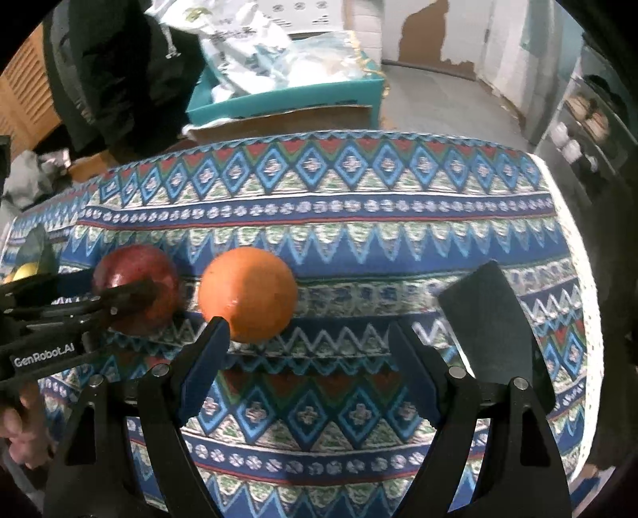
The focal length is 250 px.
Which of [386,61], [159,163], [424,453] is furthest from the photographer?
[386,61]

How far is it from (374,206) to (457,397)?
169 mm

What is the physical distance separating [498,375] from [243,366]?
19.4 cm

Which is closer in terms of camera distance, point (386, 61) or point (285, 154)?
point (285, 154)

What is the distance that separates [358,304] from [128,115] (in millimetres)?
633

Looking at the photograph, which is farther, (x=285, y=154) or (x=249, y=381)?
(x=285, y=154)

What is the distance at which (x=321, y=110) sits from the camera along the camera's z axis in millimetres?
368

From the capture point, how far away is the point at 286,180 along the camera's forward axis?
0.212m

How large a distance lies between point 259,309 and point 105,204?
0.803 ft

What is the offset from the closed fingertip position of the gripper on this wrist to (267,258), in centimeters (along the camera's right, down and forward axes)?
(-2.6, -3.6, 2.0)

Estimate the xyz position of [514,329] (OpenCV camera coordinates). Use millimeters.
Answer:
(165, 57, 139)

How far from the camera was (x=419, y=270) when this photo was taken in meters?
0.182

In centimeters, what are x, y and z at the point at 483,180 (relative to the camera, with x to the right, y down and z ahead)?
(18.0, -7.9, 19.7)

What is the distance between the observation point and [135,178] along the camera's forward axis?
23.0 centimetres

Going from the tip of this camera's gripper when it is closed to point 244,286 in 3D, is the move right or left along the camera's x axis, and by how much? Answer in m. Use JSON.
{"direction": "left", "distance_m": 0.037}

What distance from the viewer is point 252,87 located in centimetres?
36.7

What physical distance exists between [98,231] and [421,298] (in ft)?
1.083

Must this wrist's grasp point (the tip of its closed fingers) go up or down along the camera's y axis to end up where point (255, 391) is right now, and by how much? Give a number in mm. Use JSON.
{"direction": "down", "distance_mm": 59}

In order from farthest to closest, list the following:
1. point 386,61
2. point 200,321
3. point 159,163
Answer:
point 386,61 > point 159,163 > point 200,321

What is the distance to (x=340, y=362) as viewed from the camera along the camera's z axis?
16.1 cm

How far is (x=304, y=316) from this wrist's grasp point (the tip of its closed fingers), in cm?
4.9

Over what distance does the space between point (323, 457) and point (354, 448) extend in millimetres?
22

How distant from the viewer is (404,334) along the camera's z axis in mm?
96

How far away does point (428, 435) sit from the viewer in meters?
0.125

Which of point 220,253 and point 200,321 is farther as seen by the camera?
point 220,253

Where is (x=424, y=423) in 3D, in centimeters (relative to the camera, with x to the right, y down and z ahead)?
(8.2, 11.8, 13.0)

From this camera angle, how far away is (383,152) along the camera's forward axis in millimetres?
208
